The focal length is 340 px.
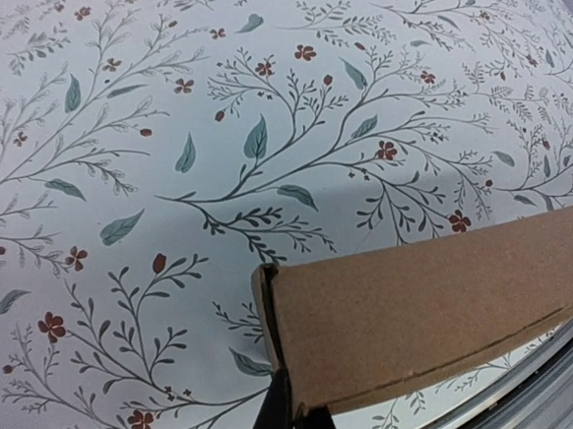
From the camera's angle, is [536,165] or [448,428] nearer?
[448,428]

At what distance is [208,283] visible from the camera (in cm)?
18.4

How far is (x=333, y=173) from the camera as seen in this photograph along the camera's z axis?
0.694 feet

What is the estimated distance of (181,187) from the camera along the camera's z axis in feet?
0.641

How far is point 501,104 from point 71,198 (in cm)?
35.5

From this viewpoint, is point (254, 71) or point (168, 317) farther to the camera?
point (254, 71)

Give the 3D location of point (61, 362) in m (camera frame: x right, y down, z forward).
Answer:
(-0.136, 0.089, 0.158)

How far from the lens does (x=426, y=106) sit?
9.37 inches

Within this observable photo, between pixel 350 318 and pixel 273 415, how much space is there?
3.2 centimetres

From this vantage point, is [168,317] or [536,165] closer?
[168,317]

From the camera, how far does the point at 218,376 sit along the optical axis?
17.2 centimetres

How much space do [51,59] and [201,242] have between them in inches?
7.75

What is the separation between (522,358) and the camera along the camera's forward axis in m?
0.199

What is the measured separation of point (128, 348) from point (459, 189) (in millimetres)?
244

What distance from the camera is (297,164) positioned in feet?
0.687

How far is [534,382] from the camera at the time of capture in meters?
0.201

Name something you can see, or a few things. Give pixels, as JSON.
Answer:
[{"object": "paper box", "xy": [424, 306]}]

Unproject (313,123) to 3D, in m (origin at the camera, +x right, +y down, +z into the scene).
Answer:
(0.018, -0.061, 0.219)
